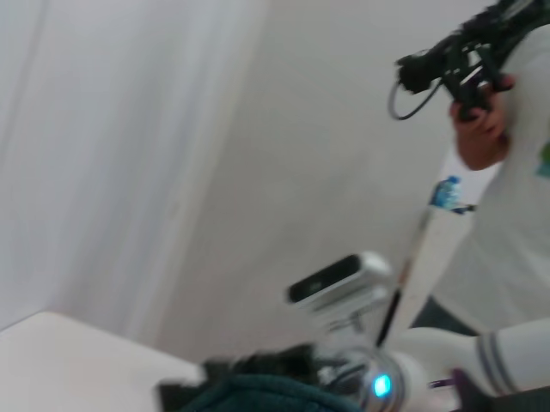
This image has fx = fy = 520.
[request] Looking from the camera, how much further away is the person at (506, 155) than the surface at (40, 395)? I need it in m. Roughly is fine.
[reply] Approx. 0.39 metres
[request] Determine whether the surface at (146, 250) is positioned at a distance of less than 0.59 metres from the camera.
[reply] No
